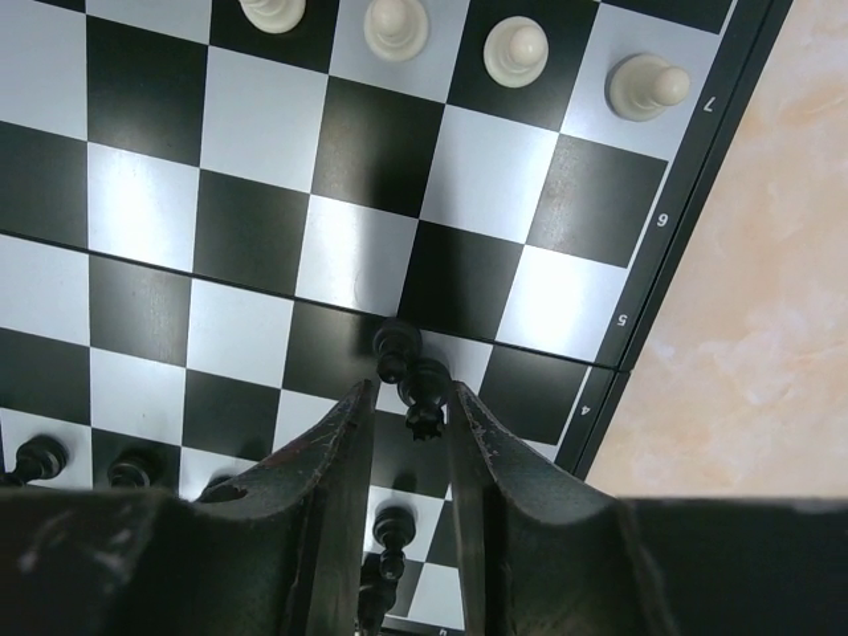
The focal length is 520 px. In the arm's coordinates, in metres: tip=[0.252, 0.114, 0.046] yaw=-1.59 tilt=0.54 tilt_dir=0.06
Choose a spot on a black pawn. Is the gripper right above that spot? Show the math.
Black pawn: pixel (43, 456)
Spot straight below the gripper: (410, 392)
Gap right in the picture ≈ -0.128 m
Gap up in the picture ≈ -0.035 m
Picture right, in the arm's axes = (cos(yaw), sin(yaw)) = (cos(-1.59), sin(-1.59)) = (-0.019, -1.000)
Picture up, in the arm's axes = (-sin(yaw), cos(yaw)) = (1.000, -0.019)
Move = gap right × picture right + gap up × picture up = -0.128 × (-0.019, -1.000) + (-0.035) × (1.000, -0.019) = (-0.033, 0.129) m
Target = tip + move = (0.252, 0.114) + (-0.033, 0.129) = (0.219, 0.243) m
Length of the move = √((-0.033)² + 0.129²) = 0.133 m
Lined up (within 0.02 m)? 0.133 ≥ 0.02, so no
